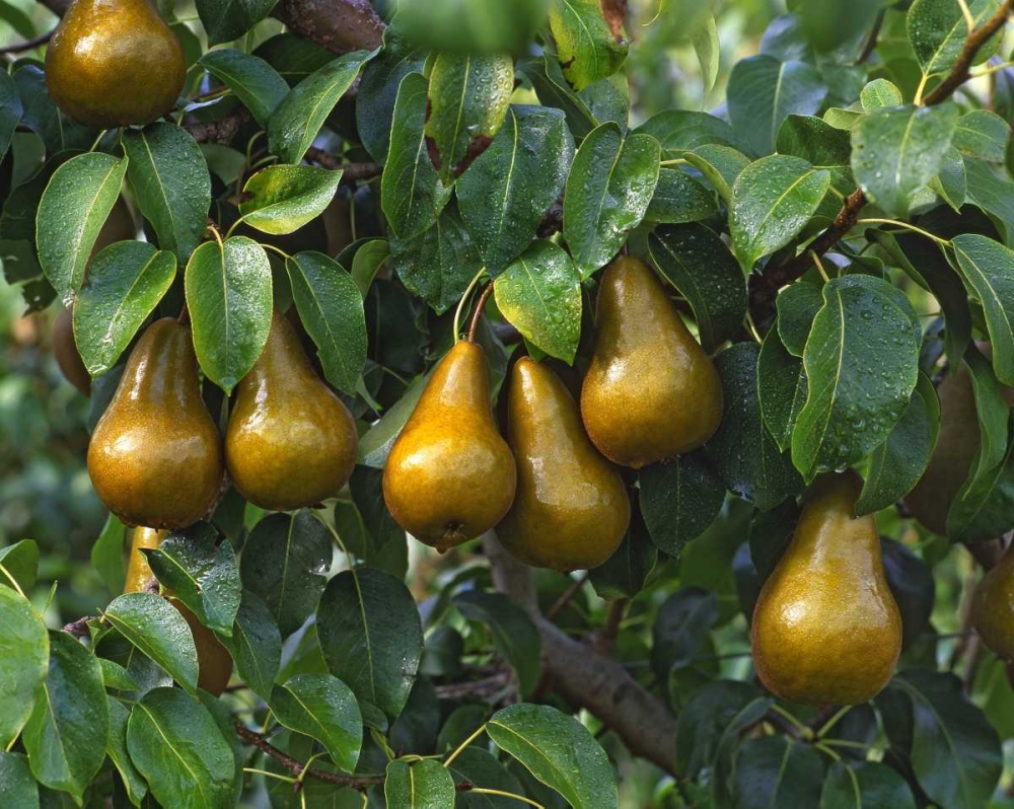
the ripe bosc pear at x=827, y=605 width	2.5 inches
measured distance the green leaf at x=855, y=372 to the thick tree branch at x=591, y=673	17.5 inches
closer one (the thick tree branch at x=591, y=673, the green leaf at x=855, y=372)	The green leaf
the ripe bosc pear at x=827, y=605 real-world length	4.0 inches
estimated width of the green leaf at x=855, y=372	1.8 inches
